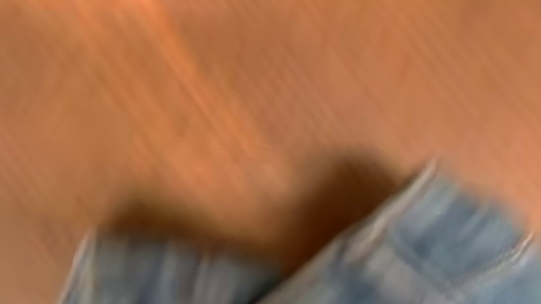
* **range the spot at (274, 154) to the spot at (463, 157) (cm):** 8
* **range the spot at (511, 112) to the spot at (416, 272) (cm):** 8
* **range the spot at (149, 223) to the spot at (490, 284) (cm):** 13
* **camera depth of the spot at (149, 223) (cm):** 19
